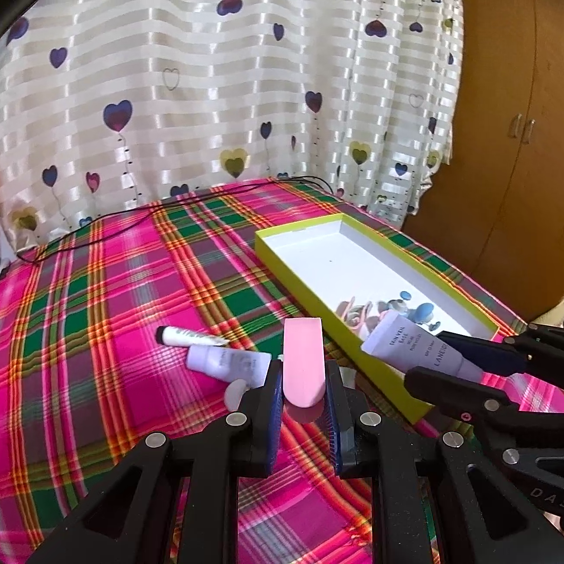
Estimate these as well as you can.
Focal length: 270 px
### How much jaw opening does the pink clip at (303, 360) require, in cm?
1.8 cm

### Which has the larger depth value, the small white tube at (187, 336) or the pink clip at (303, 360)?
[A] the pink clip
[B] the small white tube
B

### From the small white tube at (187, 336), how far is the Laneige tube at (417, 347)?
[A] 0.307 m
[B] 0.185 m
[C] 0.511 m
B

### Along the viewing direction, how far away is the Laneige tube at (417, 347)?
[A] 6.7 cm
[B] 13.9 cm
B

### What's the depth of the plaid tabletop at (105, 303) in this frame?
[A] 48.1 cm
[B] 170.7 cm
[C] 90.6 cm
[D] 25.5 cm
D

